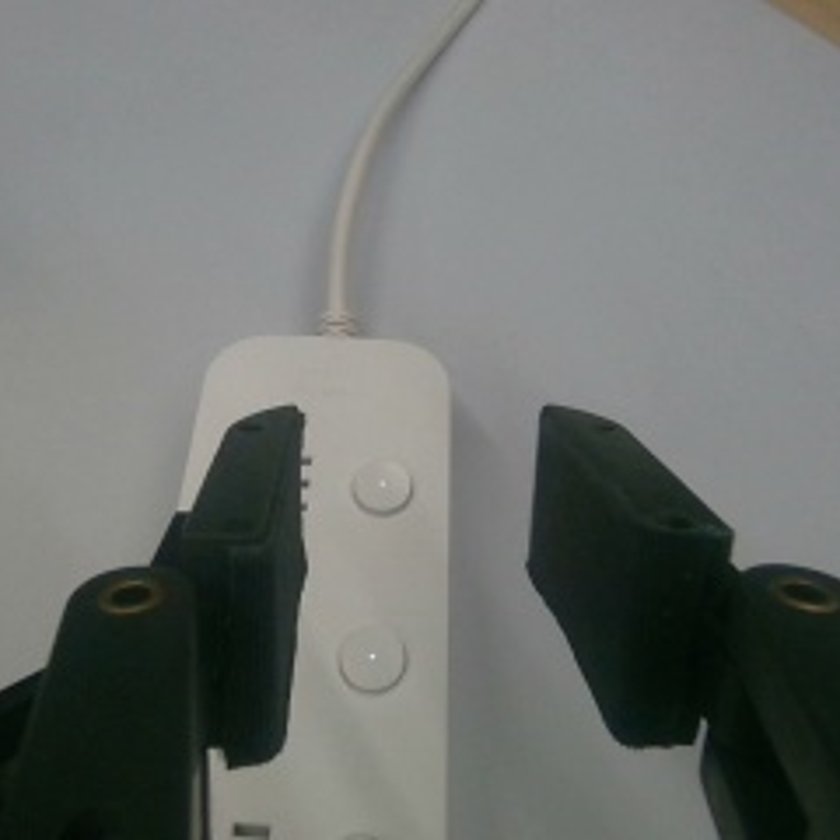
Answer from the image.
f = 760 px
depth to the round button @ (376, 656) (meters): 0.17
